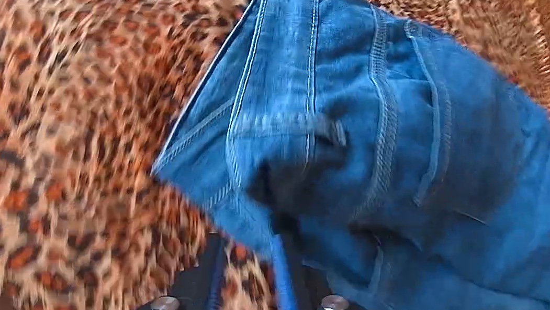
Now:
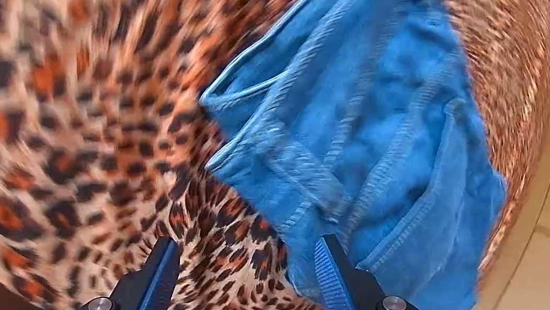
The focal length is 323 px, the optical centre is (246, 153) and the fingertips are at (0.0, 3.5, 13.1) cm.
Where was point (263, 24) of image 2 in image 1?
[175, 111]
